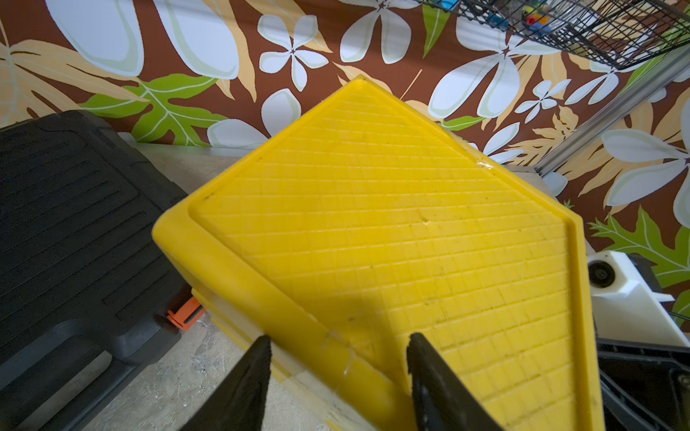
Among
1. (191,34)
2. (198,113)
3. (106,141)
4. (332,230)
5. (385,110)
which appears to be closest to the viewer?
(332,230)

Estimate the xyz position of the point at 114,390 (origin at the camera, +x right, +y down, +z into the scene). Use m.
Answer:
(-0.186, 0.136, 0.196)

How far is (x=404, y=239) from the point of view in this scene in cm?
13.3

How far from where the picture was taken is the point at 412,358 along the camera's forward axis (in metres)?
0.091

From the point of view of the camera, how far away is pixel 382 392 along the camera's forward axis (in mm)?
86

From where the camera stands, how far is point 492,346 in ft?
0.379

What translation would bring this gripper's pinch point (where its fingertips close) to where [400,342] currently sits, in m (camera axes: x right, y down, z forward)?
(0.025, 0.002, 0.007)

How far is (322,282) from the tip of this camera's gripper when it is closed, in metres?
0.026

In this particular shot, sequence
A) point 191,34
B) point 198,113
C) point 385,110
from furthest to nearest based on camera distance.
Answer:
point 198,113, point 191,34, point 385,110

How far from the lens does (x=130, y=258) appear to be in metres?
0.220

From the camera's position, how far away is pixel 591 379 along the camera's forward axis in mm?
120

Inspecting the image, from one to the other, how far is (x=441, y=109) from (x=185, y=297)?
1.592ft

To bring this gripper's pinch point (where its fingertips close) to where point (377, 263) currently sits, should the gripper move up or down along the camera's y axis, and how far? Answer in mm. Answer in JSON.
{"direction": "up", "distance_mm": 27}

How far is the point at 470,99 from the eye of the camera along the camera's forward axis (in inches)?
17.98

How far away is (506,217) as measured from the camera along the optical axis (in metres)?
0.170

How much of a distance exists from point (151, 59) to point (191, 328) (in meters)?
0.316

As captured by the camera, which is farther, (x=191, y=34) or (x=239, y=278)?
(x=191, y=34)

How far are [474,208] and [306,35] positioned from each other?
0.300m

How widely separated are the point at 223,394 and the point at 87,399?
224 millimetres

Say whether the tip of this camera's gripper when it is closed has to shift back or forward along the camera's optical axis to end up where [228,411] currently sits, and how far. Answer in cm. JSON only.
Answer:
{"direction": "back", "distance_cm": 3.5}

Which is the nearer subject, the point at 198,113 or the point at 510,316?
the point at 510,316

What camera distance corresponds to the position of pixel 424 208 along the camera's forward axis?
0.150 meters

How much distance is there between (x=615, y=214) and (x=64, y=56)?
40.27 inches

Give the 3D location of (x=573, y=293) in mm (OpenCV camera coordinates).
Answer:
(144, 48, 150)

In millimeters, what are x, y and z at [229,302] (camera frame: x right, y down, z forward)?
(-43, 32, 92)

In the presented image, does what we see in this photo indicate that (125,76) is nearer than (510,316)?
No

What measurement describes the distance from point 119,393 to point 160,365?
40 mm
